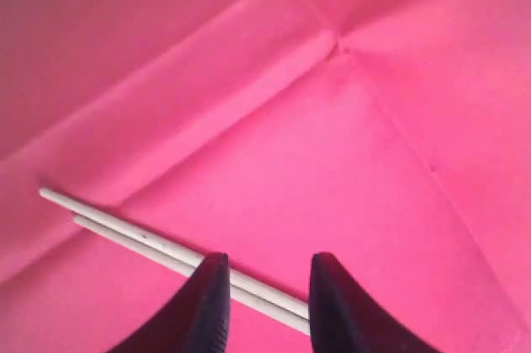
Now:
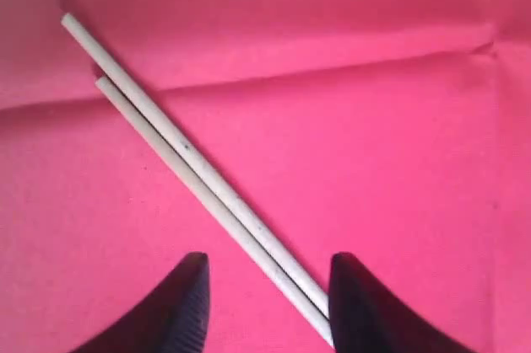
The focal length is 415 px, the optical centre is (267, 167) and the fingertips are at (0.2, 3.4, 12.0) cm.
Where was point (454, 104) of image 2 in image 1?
[336, 107]
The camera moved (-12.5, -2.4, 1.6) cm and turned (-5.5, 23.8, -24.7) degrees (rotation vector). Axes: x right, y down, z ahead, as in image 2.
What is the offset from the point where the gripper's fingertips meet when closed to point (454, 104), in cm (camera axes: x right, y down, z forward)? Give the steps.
In image 1: (336, 107)
Lens distortion: small
Without the rotation = (336, 107) rotated by (5.5, -23.8, 24.7) degrees = (194, 64)
Parallax in x = 194 - 454 = -260 px
Pixels from centre = 194 - 267 = -73 px
Depth = (focal length × move right - pixels from centre × move ahead) / parallax = (415 × (-12.5) - (-73) × 1.6) / (-260) = (-5187.5 - (-116.8)) / (-260) = -5070.7 / (-260) = 19.5 cm
Right of the camera = (x - centre x) × depth / focal length = (454 - 267) × 19.5 / 415 = 8.8 cm
Down from the camera = (y - centre y) × depth / focal length = (104 - 167) × 19.5 / 415 = -3.0 cm
From the fingertips = (right, down, depth) - fingertips = (8.8, -3.0, 19.5) - (0.2, 3.4, 12.0) = (8.6, -6.4, 7.5) cm
Between the fingers? no
